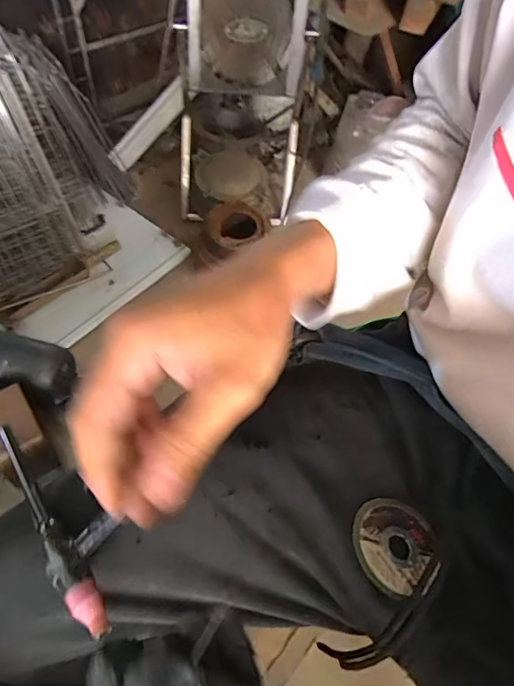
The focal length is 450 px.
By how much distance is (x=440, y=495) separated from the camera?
0.324 meters

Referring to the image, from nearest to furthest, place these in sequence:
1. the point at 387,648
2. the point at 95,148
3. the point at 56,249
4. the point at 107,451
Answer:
the point at 107,451
the point at 387,648
the point at 56,249
the point at 95,148

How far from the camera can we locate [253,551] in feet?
1.000

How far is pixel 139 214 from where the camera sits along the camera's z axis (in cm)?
141.6

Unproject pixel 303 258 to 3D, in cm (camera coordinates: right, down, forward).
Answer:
(2.4, -4.4, 24.2)

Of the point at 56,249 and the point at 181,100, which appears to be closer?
the point at 56,249

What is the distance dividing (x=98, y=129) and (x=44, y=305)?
603mm

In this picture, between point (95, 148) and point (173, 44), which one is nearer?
point (95, 148)

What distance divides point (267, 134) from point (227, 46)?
57.5 cm

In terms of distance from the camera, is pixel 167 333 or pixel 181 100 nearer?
pixel 167 333

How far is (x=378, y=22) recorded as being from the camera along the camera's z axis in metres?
1.207

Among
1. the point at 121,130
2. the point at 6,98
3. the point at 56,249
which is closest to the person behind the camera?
the point at 6,98

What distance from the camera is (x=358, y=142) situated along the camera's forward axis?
1558 mm

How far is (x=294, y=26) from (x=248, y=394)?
1.272m

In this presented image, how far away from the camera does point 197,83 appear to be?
1248mm

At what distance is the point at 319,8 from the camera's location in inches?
47.60

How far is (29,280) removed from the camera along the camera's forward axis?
1.193m

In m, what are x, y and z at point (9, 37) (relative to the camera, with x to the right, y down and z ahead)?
(-0.613, -0.752, 1.081)

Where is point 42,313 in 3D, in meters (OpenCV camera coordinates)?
(-0.566, -0.078, 1.150)

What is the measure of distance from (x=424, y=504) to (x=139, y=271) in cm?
113.7

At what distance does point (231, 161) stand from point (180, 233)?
11.16 inches

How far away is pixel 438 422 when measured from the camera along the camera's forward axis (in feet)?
1.096

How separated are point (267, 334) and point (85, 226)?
51.30 inches
